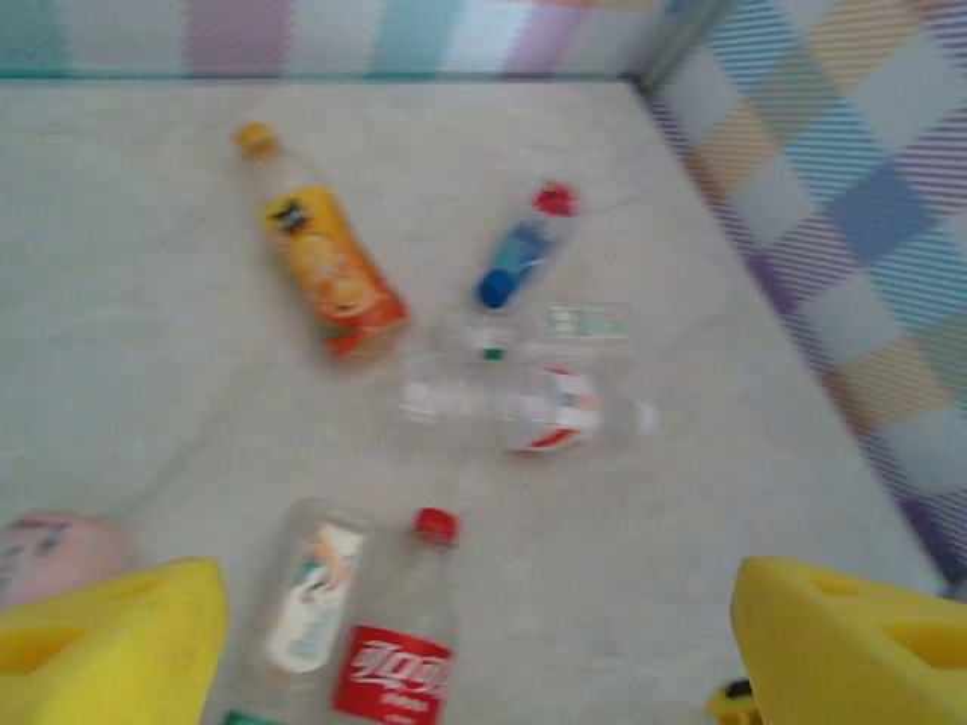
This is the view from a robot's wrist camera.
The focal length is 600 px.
The orange-capped bottle seen at (360, 310) is the target; the vertical direction the red cap seen at (434, 524) needs to travel in the image is up.
Sideways direction for the red cap seen at (434, 524) to reach alignment with the gripper, in image terms: right.
The answer for where the pink bottle seen at (55, 552) is vertically in the image relative to the orange-capped bottle seen at (360, 310) is down.
